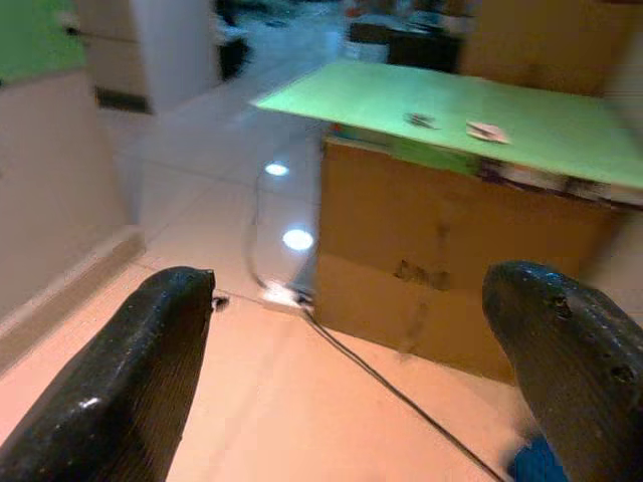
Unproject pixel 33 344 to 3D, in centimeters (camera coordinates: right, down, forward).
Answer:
(-69.0, 25.7, 97.4)

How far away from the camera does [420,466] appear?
758mm

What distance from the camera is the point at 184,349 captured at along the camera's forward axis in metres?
0.080

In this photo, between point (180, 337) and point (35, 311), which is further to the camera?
point (35, 311)

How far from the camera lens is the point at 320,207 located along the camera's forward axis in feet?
2.469

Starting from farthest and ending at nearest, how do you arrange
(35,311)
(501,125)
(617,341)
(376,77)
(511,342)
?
(35,311) > (376,77) > (501,125) > (511,342) > (617,341)

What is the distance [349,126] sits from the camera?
57.9cm

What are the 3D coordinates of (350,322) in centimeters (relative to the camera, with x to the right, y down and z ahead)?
(6.3, 19.3, 92.3)

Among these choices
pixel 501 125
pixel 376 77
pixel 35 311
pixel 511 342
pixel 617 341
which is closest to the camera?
pixel 617 341

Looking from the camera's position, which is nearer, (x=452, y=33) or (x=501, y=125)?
(x=501, y=125)

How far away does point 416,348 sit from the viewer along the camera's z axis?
91.5 centimetres

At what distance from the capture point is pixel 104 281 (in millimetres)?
1151

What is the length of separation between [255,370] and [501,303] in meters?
0.878

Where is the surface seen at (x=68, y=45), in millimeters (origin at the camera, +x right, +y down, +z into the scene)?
(-590, -447, 948)

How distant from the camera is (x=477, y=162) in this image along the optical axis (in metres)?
0.540

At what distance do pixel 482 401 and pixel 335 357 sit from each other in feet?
1.049

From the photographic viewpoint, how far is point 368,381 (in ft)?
2.885

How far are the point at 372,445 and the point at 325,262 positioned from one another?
1.192 feet

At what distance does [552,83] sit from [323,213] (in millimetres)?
582

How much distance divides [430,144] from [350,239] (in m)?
0.281

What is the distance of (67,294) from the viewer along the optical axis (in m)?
1.045

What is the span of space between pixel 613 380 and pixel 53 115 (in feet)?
3.769

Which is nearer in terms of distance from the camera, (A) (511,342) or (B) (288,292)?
(A) (511,342)
